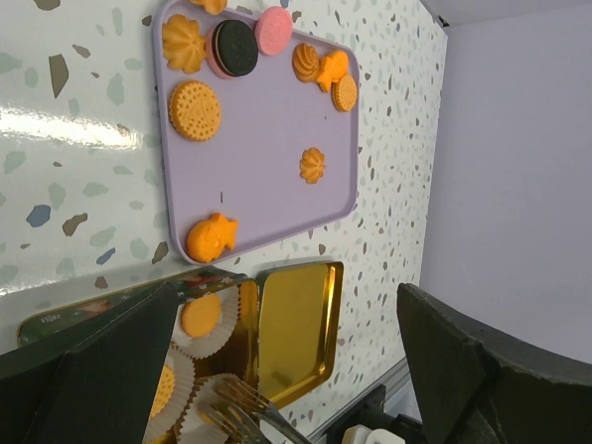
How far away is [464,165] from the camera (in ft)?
2.76

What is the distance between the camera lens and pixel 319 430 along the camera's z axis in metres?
0.58

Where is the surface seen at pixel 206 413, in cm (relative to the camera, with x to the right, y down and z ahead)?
(-8.1, 17.2, 34.6)

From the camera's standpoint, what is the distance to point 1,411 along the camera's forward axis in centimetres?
6.3

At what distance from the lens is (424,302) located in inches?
4.60

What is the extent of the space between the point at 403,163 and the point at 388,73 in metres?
0.17

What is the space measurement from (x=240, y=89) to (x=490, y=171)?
64.2 centimetres

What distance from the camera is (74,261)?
27.0 centimetres

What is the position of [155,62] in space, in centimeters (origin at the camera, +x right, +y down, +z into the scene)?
(-10.7, -12.1, 29.6)

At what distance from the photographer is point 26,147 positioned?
0.787ft

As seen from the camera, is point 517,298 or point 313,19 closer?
point 313,19

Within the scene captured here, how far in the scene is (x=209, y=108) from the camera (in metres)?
0.33

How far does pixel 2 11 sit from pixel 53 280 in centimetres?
16.3

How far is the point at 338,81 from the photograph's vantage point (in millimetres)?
483

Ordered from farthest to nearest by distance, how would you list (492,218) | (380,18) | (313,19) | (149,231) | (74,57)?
(492,218)
(380,18)
(313,19)
(149,231)
(74,57)

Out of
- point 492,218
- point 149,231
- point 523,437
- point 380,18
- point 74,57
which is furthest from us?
point 492,218

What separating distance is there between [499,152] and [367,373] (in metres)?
0.53

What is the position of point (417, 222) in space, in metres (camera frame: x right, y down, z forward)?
(0.258, 0.000, 0.814)

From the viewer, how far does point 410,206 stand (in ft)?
2.53

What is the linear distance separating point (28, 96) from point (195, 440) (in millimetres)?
299

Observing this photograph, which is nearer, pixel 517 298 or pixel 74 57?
pixel 74 57

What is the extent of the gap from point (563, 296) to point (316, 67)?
0.66 m

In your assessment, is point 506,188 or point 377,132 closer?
point 377,132
